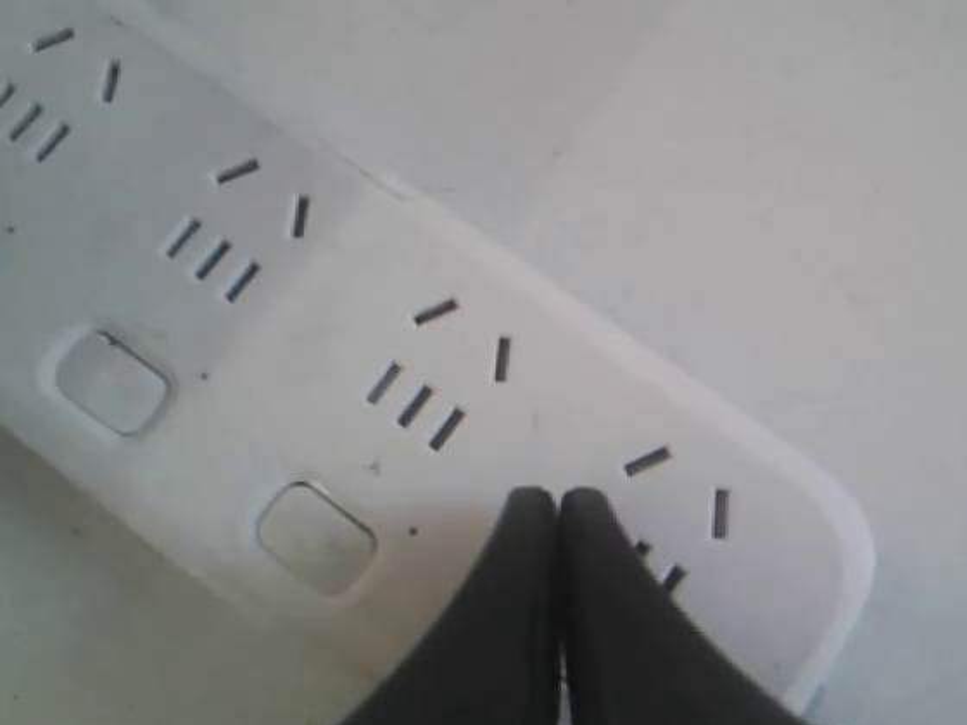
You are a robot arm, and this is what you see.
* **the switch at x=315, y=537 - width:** 1.3 cm
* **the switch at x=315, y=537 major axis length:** 1.9 cm
